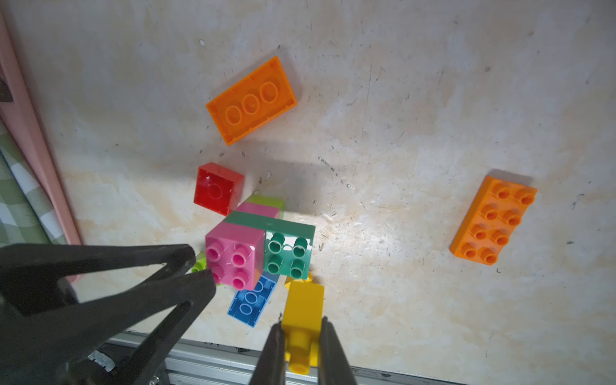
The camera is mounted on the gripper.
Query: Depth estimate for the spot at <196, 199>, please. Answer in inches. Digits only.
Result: 7.2
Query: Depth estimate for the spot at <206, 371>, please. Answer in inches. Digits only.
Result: 11.7
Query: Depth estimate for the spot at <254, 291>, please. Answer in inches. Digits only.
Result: 8.4
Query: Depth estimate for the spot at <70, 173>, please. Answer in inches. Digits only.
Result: 8.7
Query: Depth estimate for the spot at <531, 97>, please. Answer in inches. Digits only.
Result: 5.7
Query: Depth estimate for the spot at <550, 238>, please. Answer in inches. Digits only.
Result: 6.8
